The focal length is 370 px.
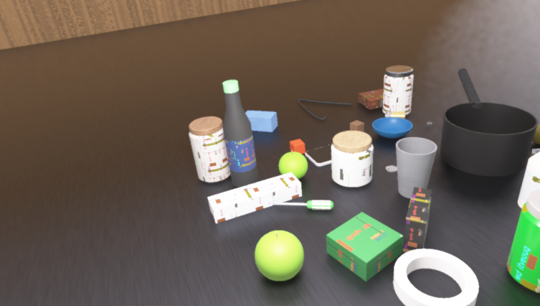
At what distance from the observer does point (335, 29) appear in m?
2.22

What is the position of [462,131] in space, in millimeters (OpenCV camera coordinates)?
(388, -44, 750)

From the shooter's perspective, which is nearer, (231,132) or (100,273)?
(100,273)

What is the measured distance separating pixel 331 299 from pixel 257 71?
1218 millimetres

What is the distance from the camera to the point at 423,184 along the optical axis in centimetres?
70.1

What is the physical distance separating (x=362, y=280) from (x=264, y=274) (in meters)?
0.15

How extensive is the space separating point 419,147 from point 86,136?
3.213 ft

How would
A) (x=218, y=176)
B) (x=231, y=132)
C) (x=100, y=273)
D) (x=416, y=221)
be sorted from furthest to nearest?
(x=218, y=176) > (x=231, y=132) > (x=100, y=273) > (x=416, y=221)

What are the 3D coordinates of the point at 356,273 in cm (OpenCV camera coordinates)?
(13.2, 18.3, 56.7)

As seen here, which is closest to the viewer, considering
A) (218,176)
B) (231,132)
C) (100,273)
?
(100,273)

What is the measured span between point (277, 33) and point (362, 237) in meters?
1.94

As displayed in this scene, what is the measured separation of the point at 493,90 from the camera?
1149 millimetres

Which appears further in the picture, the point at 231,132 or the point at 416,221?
the point at 231,132

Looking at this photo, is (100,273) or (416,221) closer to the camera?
(416,221)

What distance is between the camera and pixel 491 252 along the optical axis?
584mm

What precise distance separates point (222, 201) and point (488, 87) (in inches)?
37.71

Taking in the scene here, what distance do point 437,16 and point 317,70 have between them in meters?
1.21

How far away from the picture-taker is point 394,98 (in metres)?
1.02

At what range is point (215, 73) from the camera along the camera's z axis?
1644mm

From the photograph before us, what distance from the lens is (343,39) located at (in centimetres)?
197.9

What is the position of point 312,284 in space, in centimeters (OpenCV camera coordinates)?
(6.4, 19.9, 56.1)

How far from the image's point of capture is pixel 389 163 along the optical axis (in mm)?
840

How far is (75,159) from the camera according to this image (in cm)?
101.6
